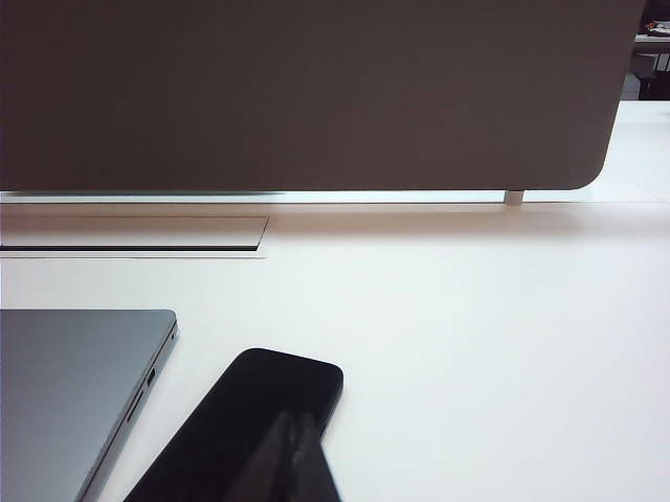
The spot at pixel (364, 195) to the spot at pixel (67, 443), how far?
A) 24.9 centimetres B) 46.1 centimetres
B
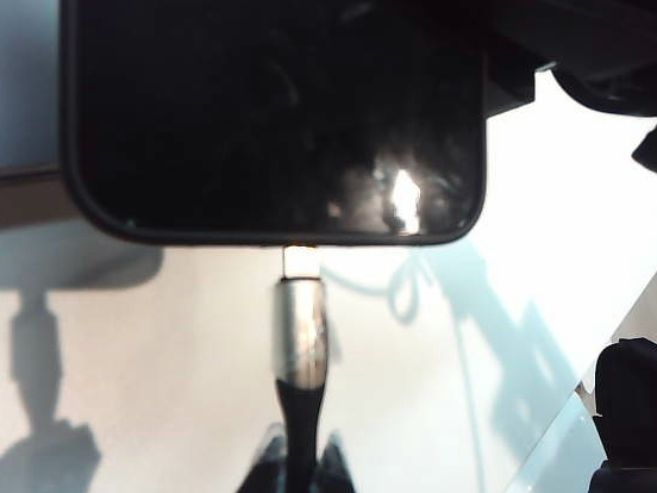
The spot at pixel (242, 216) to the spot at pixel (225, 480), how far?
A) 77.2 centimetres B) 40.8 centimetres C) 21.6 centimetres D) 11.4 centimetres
D
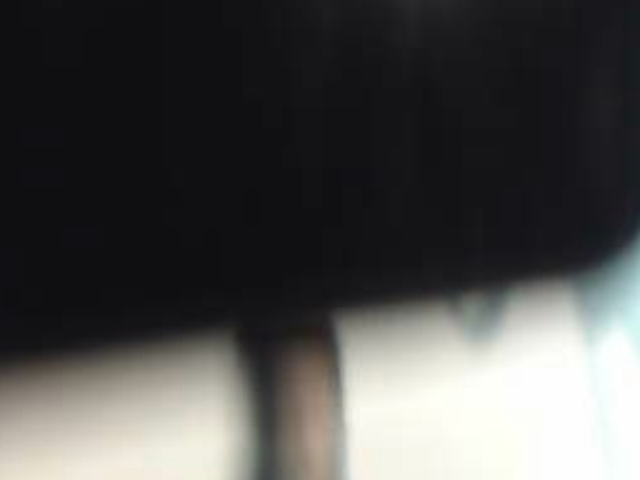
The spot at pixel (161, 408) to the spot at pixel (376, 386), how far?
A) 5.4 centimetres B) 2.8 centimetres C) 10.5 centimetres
A
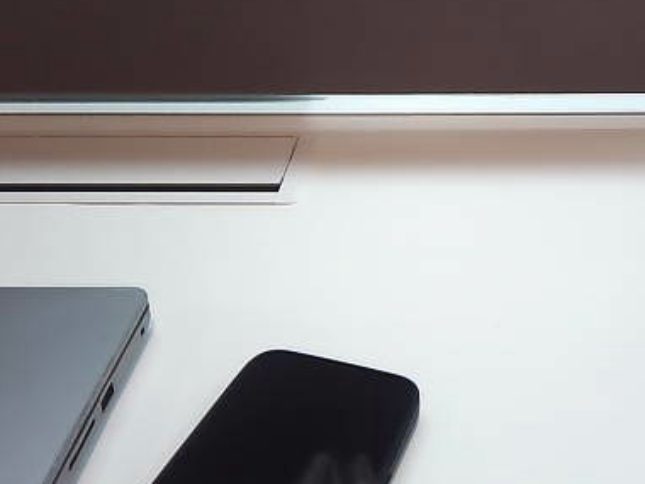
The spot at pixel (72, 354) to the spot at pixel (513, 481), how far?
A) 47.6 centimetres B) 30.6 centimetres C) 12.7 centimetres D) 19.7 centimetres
D
